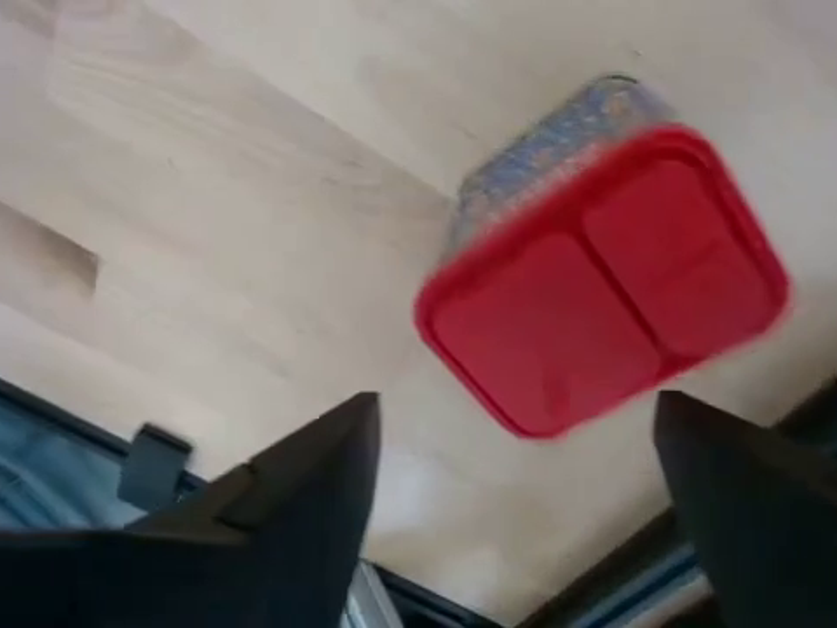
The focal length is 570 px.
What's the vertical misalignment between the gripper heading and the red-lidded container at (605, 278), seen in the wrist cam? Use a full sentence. For the arm to point straight at the red-lidded container at (605, 278), its up/down shift in the gripper's own frame is 2.5 centimetres up.
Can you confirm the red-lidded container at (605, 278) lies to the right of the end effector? Yes
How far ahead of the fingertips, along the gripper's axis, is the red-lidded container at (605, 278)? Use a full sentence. Looking down the gripper's axis, the fingertips are behind the red-lidded container at (605, 278) by 0.7 centimetres.
